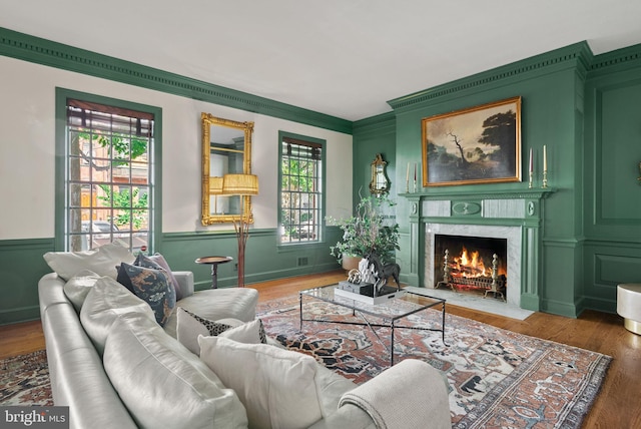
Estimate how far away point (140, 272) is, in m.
2.39
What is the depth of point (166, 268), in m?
2.72
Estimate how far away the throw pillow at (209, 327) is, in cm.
129.5
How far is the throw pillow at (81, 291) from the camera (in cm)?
176.9
